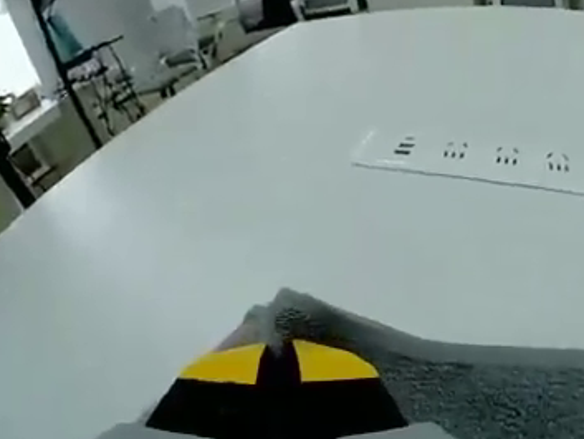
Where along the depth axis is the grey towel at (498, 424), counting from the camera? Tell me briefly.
It's 3.7 inches away.
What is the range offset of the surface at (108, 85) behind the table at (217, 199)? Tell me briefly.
63.5 inches.
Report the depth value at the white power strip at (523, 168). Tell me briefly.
Roughly 8.3 inches.
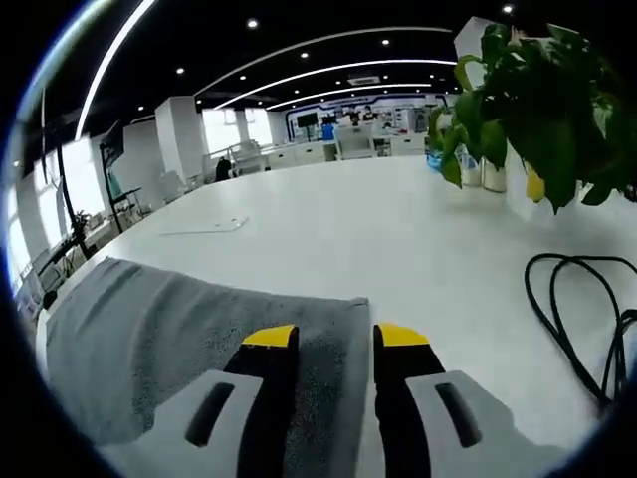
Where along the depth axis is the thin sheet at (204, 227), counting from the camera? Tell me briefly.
It's 15.3 inches away.
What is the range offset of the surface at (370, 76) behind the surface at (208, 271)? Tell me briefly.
175.7 inches.
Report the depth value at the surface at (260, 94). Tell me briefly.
Roughly 200.4 inches.
